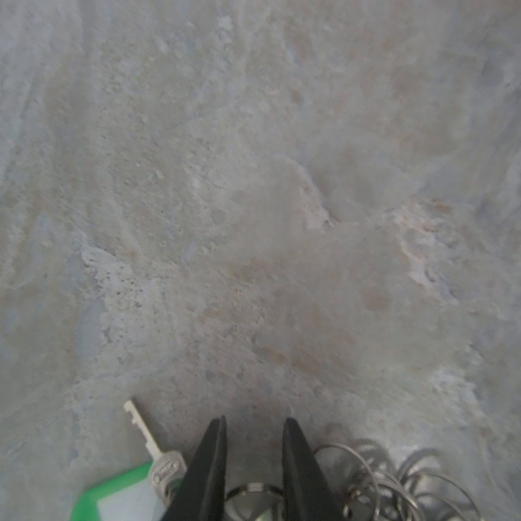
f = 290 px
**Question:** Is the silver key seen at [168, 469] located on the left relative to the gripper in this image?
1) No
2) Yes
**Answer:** 2

